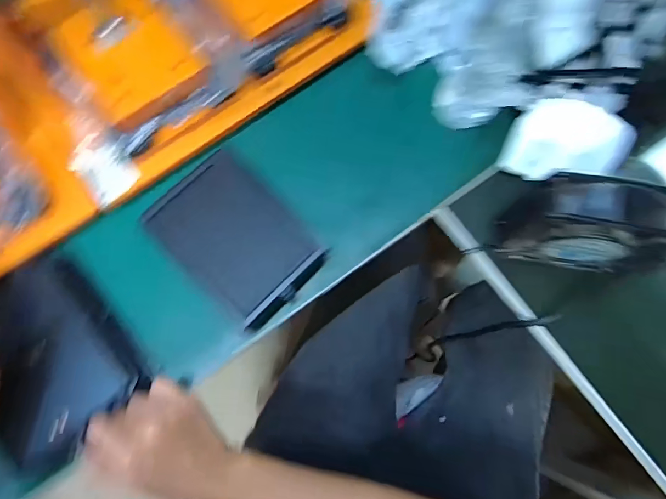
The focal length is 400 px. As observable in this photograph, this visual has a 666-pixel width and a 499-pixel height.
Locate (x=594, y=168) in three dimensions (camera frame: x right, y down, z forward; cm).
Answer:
(27.0, -8.3, 41.6)

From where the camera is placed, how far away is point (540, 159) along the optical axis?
417 mm

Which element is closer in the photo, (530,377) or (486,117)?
(486,117)

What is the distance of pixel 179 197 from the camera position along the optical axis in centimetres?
42.6

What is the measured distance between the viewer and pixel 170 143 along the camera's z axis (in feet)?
1.377

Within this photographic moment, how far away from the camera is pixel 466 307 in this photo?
59.9 centimetres

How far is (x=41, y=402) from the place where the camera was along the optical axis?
358 mm

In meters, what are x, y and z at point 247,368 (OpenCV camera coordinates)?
(-0.142, 0.198, 0.672)

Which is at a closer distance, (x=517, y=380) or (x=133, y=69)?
(x=133, y=69)

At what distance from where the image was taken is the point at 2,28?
377 millimetres

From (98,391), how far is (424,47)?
1.630 ft

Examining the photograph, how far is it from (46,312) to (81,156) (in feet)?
0.503

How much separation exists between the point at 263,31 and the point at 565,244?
0.361m

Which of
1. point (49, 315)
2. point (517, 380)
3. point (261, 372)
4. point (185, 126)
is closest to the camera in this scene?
point (49, 315)

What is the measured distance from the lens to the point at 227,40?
413 millimetres

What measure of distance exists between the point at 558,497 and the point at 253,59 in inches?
40.88

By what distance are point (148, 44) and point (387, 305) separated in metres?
0.388

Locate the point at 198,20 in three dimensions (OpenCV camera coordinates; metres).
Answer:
(-0.137, -0.235, 0.413)

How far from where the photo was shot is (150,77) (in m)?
0.400

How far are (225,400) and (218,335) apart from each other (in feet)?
0.989

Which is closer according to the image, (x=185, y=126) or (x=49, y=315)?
(x=49, y=315)

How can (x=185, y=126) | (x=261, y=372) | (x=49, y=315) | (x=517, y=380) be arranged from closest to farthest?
(x=49, y=315)
(x=185, y=126)
(x=517, y=380)
(x=261, y=372)

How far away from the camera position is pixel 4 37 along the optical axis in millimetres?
383
